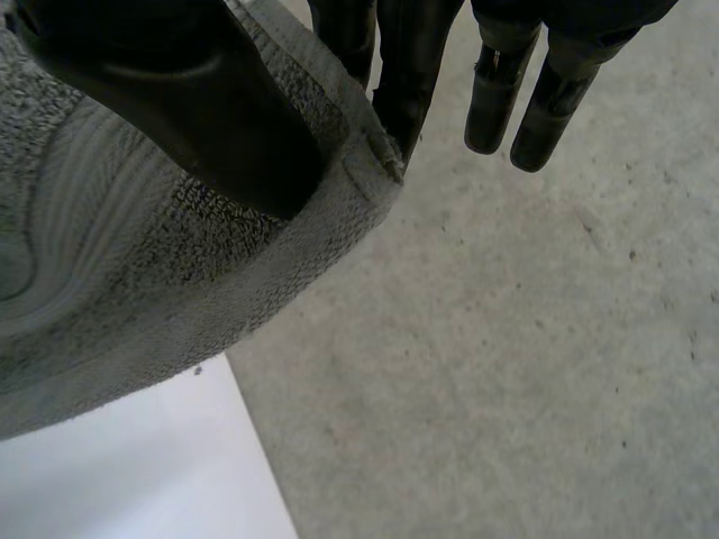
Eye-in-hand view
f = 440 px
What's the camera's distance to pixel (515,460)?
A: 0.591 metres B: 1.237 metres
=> A: 0.591 metres
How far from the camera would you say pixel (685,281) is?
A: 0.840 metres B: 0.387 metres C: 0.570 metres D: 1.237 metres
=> C: 0.570 metres
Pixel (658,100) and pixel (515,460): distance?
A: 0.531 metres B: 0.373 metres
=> A: 0.531 metres
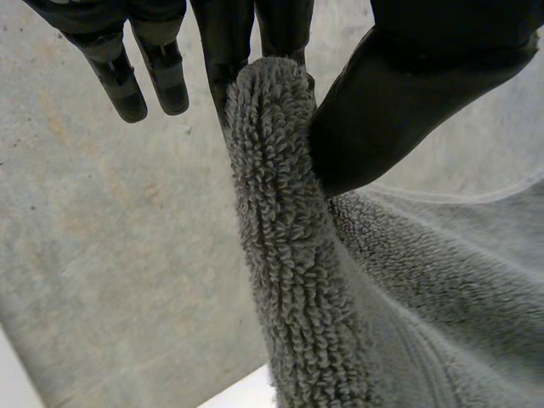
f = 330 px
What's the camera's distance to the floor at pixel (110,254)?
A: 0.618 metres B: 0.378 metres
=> A: 0.618 metres
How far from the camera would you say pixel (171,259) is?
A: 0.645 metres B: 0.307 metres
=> A: 0.645 metres
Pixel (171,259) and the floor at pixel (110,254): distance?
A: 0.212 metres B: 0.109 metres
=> B: 0.109 metres
